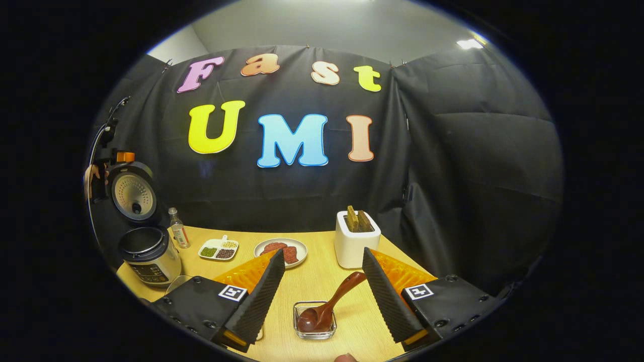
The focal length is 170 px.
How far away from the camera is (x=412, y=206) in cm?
81.9

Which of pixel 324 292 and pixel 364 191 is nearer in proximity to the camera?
pixel 324 292

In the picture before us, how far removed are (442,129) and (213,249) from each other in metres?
1.25

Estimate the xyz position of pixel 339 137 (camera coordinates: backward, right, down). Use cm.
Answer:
(-84.4, 8.9, -29.1)

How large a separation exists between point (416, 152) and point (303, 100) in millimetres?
732

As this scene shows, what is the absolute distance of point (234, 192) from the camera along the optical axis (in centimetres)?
73.3

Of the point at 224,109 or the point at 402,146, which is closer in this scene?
the point at 224,109

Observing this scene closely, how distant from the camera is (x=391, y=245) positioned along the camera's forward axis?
55.3 cm

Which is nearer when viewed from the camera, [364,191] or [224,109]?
[224,109]

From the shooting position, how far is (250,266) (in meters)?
0.10

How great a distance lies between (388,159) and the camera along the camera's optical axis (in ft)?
3.00

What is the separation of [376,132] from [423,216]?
0.63 meters

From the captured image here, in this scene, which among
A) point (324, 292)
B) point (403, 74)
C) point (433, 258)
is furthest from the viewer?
point (403, 74)

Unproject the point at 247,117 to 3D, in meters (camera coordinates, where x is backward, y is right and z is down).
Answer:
(-0.699, -0.395, -0.395)

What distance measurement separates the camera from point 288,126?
76.6 cm

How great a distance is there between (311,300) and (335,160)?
739 mm

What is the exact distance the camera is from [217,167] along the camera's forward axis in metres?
0.69

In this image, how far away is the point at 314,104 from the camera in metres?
0.79

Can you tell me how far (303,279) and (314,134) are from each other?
73.7 centimetres

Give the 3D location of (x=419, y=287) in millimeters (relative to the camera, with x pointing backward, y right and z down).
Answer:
(-60, 55, 68)

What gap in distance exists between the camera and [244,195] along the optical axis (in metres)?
0.75

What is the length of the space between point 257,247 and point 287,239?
5.16 inches

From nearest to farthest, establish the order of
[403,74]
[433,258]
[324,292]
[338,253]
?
[324,292], [338,253], [433,258], [403,74]
